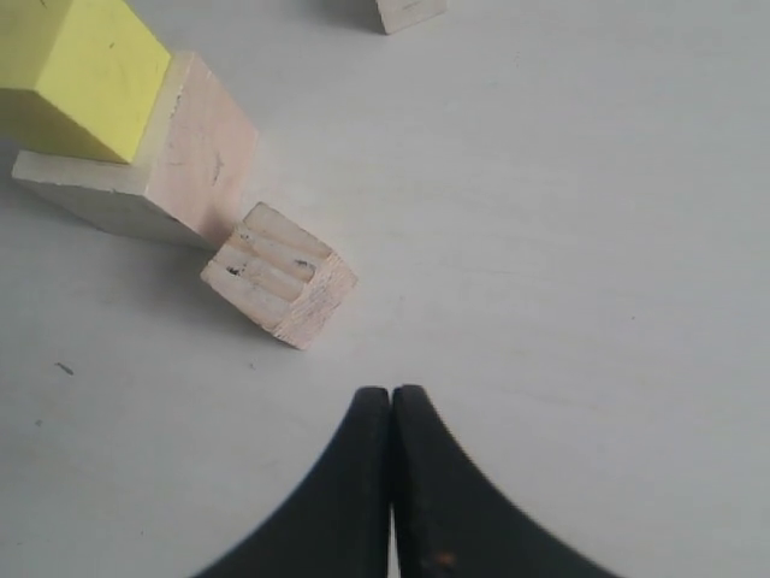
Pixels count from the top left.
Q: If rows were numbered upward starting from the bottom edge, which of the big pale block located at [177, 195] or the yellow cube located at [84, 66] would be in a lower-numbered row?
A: the big pale block
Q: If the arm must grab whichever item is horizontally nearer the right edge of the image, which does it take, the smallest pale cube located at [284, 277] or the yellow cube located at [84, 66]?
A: the smallest pale cube
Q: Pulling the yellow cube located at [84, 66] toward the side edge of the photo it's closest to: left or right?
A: left
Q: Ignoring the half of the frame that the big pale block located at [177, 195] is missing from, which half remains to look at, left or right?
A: left
